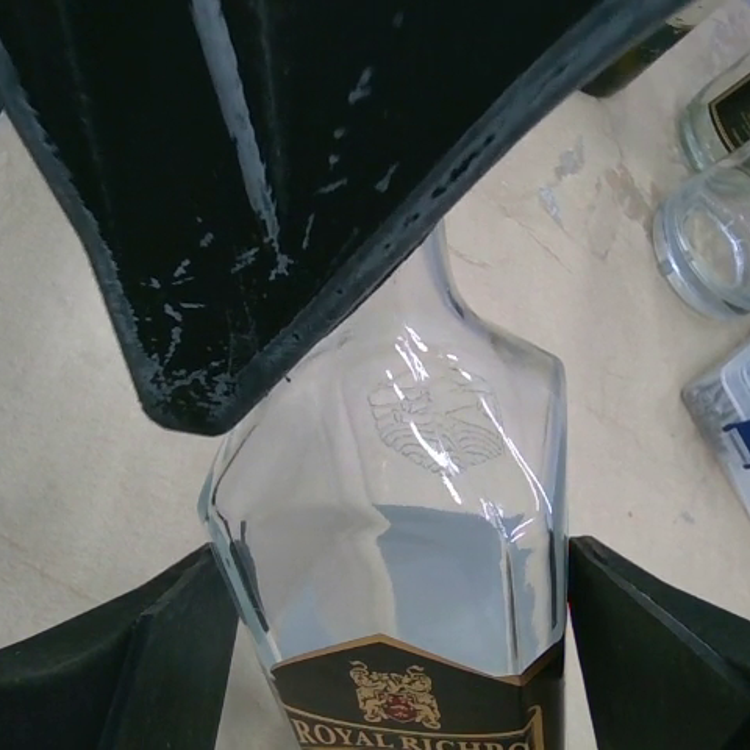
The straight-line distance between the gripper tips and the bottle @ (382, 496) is 0.04m.
